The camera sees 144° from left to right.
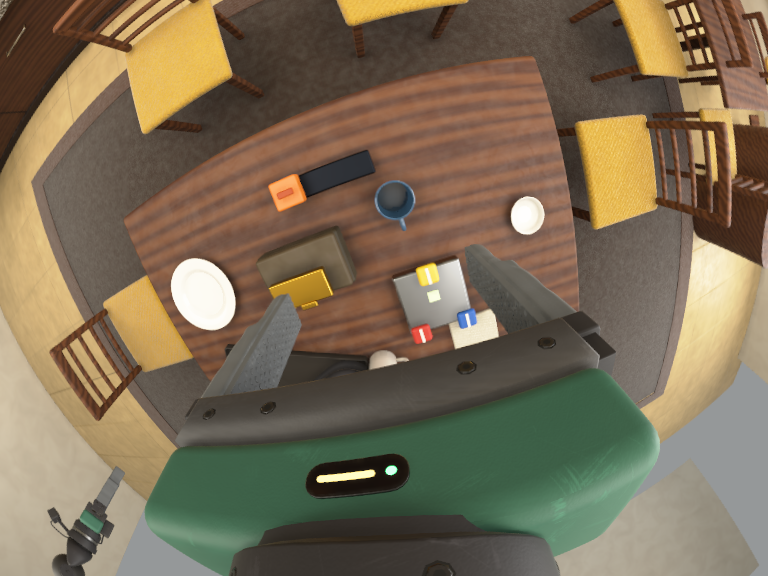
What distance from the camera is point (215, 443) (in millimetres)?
62

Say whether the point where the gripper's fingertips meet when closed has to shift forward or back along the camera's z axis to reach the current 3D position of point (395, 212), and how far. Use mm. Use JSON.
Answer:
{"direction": "forward", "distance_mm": 524}

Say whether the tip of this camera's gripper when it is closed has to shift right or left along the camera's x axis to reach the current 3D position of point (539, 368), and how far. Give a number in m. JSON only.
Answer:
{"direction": "right", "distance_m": 0.037}

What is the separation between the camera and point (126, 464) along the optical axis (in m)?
2.493

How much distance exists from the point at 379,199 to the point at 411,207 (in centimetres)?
11.2

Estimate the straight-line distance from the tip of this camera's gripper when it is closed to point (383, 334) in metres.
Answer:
0.695

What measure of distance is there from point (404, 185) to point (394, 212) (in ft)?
0.260

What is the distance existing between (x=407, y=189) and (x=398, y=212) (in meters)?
0.059

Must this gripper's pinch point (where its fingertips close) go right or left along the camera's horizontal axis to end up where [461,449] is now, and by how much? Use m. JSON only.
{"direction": "right", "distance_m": 0.016}

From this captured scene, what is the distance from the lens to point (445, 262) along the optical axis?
2.476 ft

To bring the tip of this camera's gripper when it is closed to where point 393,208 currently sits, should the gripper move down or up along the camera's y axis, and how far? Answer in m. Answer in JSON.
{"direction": "up", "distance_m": 0.193}

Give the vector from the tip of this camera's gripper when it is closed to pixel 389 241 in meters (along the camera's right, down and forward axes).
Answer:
(0.017, -0.117, 0.578)

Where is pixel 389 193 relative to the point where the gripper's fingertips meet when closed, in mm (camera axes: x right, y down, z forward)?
(16, -227, 525)

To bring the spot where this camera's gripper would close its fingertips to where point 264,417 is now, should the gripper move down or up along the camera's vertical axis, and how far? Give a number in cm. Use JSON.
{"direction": "down", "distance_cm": 3.2}

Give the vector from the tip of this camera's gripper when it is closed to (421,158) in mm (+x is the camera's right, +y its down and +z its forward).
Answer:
(93, -311, 499)

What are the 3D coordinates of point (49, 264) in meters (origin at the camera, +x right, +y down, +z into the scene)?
(-2.843, -0.200, 1.455)

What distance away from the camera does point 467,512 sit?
0.036 metres

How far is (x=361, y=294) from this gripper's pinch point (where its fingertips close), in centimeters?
63.5

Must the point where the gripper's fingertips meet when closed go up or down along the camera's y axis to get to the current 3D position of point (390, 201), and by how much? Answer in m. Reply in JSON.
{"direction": "up", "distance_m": 0.209}

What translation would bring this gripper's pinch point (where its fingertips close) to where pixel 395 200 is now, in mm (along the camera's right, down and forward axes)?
(31, -212, 532)
